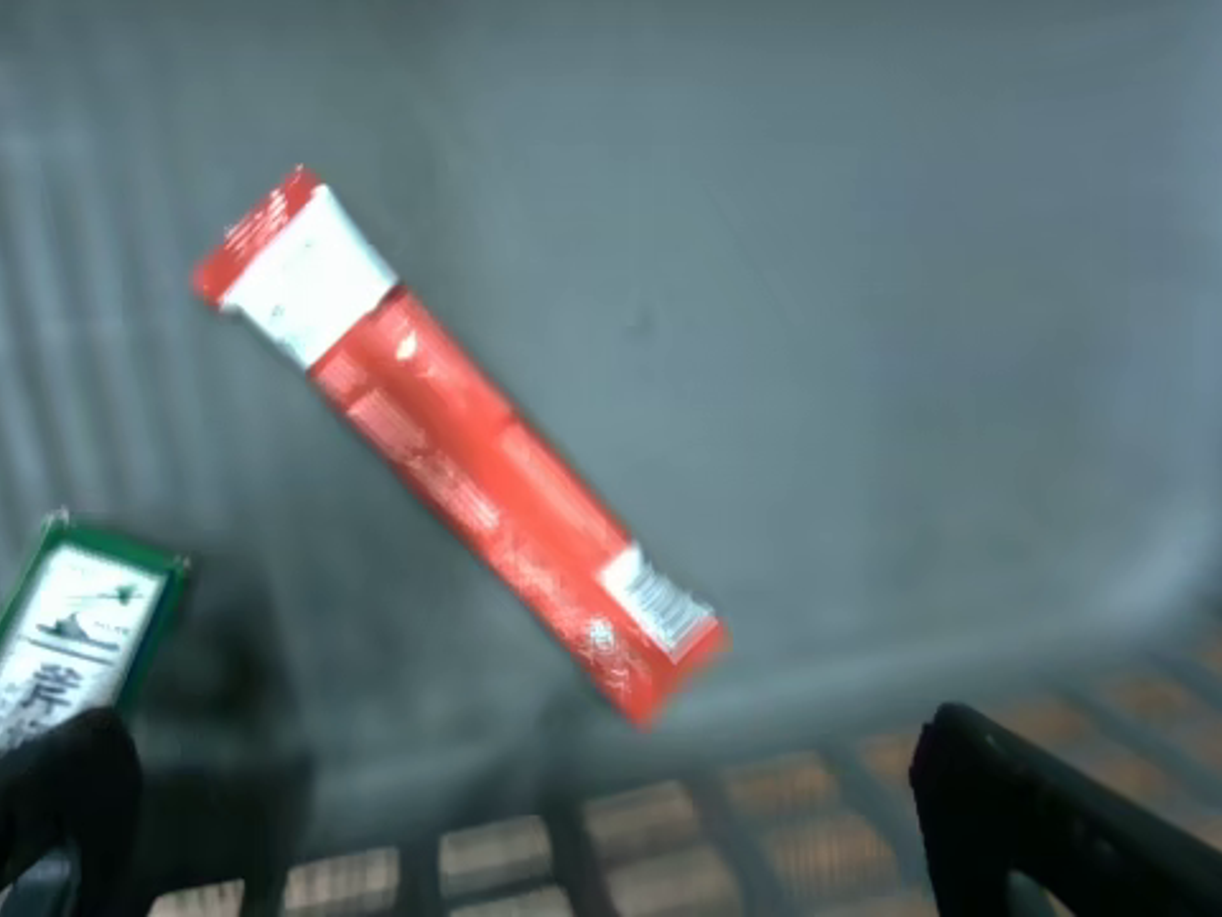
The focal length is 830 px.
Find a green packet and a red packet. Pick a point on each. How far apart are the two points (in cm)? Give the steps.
Green packet: at (62, 661), depth: about 16.5 cm
Red packet: at (294, 271), depth: about 18.7 cm
Gap across the image: about 9.2 cm
Depth gap = 18.7 - 16.5 = 2.2 cm
Total distance = sqrt(gap across the image^2 + depth gap^2) = sqrt(9.2^2 + 2.2^2) = 9.5 cm
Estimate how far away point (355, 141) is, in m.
0.186
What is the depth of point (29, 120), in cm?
17.4
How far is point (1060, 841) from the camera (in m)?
0.070
